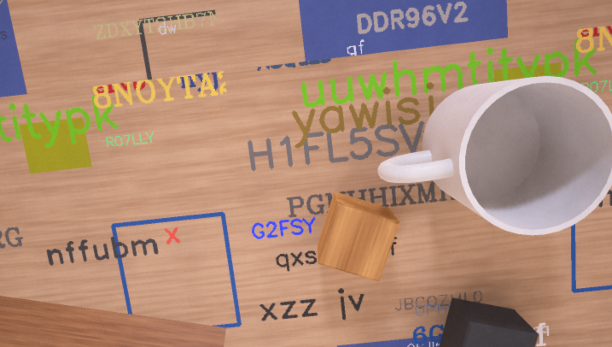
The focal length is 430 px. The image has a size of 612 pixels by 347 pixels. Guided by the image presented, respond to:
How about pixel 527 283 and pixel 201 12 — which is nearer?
pixel 201 12

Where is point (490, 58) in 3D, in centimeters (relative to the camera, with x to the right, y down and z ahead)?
(12.1, -7.5, 28.3)

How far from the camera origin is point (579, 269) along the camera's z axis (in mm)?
304

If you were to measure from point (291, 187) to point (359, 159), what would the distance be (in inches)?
2.00

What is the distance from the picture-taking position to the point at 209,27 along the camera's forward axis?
0.284 m

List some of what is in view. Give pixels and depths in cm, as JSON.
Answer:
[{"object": "block", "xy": [357, 237], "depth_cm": 26.2}, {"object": "mug", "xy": [518, 152], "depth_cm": 28.8}]

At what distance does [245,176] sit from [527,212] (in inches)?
7.06

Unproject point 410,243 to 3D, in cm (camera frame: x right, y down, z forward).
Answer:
(7.4, 4.9, 30.4)

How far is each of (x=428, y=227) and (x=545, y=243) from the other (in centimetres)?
8.3

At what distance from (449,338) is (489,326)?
35 mm

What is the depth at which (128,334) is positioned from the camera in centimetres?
31.8

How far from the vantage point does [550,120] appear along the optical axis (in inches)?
10.54

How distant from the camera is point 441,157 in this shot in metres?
0.248

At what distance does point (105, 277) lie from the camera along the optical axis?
0.312m

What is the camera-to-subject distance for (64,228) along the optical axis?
30.7 cm

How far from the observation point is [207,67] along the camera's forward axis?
0.943 ft
